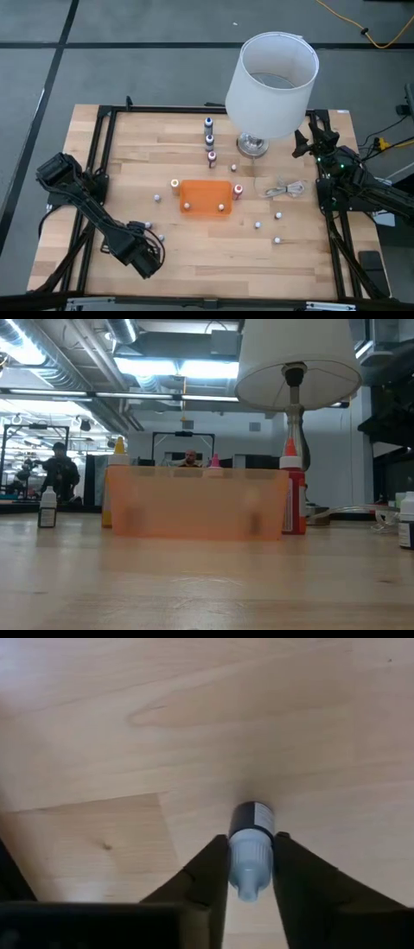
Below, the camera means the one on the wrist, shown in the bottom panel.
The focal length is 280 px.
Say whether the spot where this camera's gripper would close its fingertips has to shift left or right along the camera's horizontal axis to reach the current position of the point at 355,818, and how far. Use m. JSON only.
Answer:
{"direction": "right", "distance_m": 0.050}

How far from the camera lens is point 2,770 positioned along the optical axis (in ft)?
0.482

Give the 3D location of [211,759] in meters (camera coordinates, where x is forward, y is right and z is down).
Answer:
(0.120, 0.002, -0.015)

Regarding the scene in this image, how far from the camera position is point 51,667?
0.118 m

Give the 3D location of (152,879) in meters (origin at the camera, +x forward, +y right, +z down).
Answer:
(0.157, -0.030, 0.048)

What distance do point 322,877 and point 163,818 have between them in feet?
0.285

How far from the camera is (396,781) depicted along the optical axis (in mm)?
107

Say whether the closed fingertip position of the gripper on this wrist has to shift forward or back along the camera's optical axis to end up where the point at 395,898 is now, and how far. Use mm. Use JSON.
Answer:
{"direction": "forward", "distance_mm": 20}

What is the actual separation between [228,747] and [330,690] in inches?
1.69

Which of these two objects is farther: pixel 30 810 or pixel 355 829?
pixel 30 810

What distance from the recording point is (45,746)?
0.442 ft

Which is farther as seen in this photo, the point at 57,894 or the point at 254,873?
the point at 57,894

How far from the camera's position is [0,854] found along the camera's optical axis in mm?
169

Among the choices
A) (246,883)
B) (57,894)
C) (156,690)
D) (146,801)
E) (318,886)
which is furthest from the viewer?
(57,894)

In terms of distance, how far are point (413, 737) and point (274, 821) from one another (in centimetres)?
6.2

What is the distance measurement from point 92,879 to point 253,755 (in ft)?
0.402

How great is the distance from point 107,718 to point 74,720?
0.016m

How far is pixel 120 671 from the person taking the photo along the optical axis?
0.112m

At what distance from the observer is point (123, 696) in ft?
0.381

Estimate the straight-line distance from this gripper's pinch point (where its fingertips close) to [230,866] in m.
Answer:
0.019

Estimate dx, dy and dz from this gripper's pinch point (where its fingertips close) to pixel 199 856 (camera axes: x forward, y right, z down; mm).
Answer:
(-29, -15, -2)

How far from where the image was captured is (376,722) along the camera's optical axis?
0.327ft

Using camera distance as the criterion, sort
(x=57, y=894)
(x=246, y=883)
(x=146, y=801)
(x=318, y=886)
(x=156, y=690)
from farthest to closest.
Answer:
(x=57, y=894) > (x=146, y=801) > (x=156, y=690) > (x=246, y=883) > (x=318, y=886)

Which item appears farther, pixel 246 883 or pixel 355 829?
pixel 355 829

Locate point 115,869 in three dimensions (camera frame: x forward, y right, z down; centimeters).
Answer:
(16.0, -5.2, 4.4)

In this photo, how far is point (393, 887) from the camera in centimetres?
12.7
